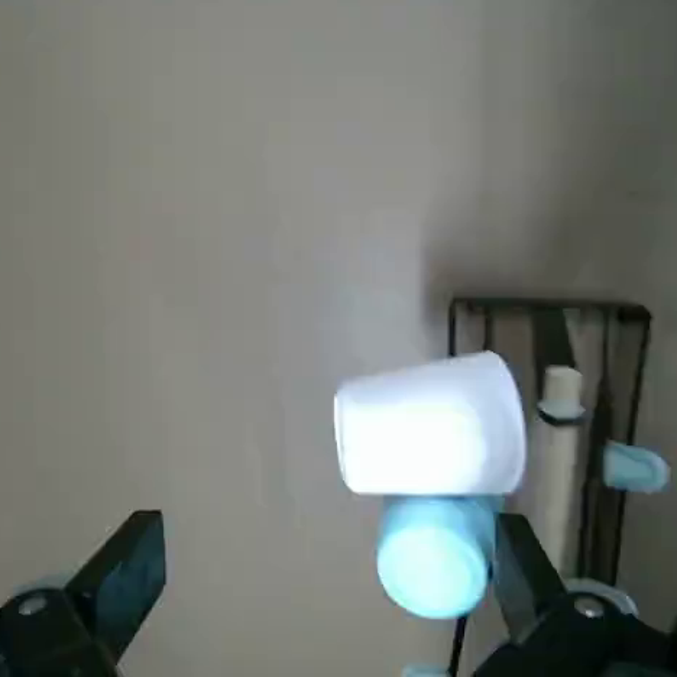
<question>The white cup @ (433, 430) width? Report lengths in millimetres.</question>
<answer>Roughly 90 mm.</answer>
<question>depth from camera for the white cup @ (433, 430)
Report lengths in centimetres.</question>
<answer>I'd say 26.7 cm.</answer>
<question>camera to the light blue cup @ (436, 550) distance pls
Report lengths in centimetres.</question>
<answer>About 28.3 cm from the camera.</answer>
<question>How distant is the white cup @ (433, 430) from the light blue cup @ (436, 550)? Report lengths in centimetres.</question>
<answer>The distance is about 6.5 cm.</answer>
